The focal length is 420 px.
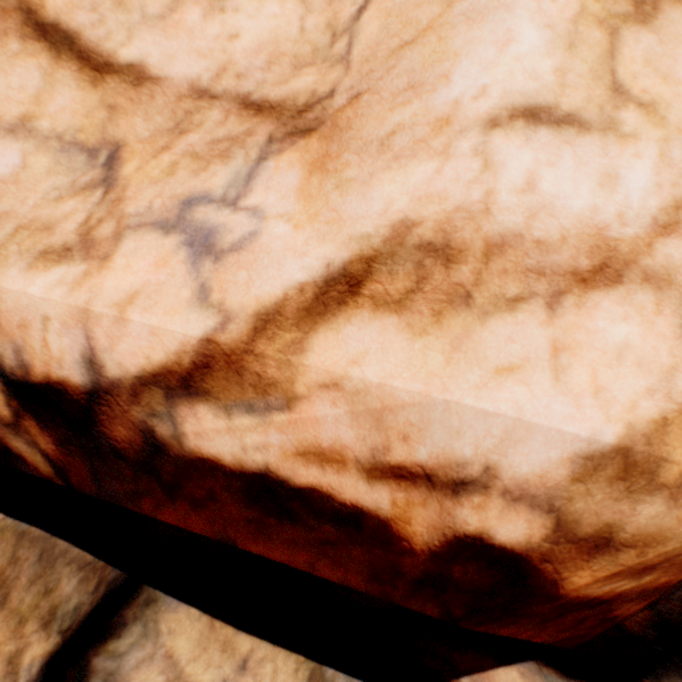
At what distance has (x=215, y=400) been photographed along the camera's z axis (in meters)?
2.20

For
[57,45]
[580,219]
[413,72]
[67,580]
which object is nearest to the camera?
[580,219]

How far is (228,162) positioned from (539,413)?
2.28 meters

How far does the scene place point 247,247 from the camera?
2.35 meters

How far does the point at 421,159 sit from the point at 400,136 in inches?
9.9

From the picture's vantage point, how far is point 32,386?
2.59 meters

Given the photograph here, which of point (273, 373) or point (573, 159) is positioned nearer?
point (273, 373)

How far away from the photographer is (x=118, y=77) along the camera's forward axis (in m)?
2.94

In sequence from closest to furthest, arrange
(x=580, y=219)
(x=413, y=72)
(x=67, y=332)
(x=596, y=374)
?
1. (x=596, y=374)
2. (x=580, y=219)
3. (x=67, y=332)
4. (x=413, y=72)

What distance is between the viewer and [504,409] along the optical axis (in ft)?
5.98

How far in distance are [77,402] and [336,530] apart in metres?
1.69

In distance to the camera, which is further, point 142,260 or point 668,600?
point 668,600

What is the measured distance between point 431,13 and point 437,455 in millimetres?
2670

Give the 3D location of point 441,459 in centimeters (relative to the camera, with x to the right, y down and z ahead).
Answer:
(47, 56, 195)

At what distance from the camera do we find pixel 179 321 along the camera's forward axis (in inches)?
85.2

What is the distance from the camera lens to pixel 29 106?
9.36 feet

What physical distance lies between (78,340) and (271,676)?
151 inches

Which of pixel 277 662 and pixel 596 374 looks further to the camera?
pixel 277 662

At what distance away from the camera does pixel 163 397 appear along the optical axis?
2.30 metres

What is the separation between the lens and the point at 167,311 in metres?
2.21

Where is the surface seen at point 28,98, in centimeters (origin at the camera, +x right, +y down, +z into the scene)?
(-201, -154, 286)

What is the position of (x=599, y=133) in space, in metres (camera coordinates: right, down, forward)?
(1.36, -1.08, 2.29)

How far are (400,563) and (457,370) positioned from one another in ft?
3.94
